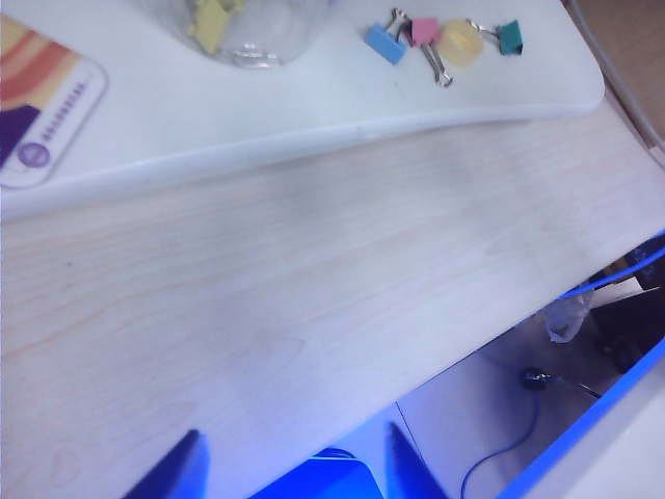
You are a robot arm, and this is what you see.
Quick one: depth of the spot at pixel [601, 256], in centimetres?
43.7 centimetres
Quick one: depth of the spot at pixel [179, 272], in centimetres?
25.4 centimetres
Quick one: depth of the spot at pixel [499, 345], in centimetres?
130.0 centimetres
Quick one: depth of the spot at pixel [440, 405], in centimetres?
114.4 centimetres
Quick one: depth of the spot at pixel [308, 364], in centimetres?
26.9 centimetres
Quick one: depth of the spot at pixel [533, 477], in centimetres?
30.2 centimetres
